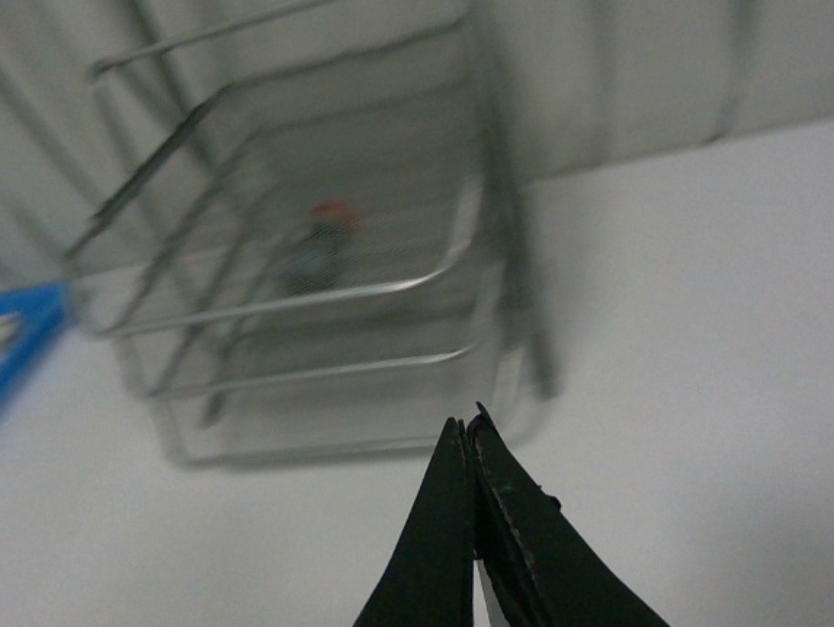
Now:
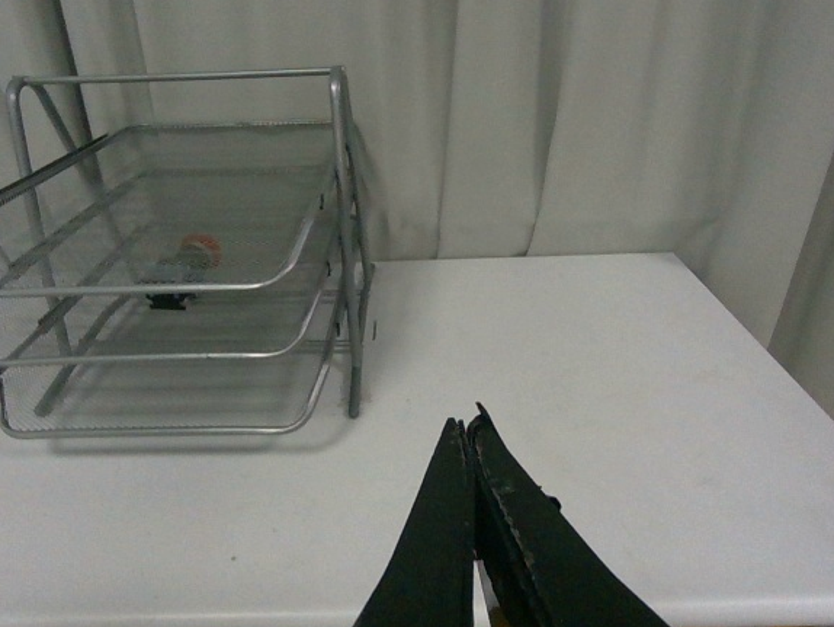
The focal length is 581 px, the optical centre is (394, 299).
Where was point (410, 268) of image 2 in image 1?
[575, 183]
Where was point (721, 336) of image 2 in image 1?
out of view
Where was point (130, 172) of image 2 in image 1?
[237, 138]
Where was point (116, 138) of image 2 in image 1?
[216, 103]
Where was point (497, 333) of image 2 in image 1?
[712, 256]
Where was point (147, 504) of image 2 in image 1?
[335, 528]
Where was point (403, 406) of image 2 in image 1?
[609, 374]
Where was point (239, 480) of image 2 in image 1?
hidden
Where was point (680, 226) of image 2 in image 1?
out of view
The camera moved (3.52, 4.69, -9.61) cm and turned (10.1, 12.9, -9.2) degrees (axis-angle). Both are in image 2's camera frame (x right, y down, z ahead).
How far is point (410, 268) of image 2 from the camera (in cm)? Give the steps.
Same point in image 1: (575, 183)
Lens distortion: small
Without the rotation = (575, 183) rotated by (-10.1, -12.9, 9.2) degrees = (444, 308)
Shift in y = 308 − 268 = 40 px
Pixels from centre = 308 − 299 = 9 px
Depth = (focal length × move down − pixels from centre × move ahead) ÷ shift = (581 × 4.69 − 9 × (-9.61)) ÷ 40 = (2724.89 − (-86.49)) ÷ 40 = 2811.38 ÷ 40 = 70.3 cm
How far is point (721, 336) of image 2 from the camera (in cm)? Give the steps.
Same point in image 1: out of view, so can't triangulate
Depth by eye ≈ 57.7 cm
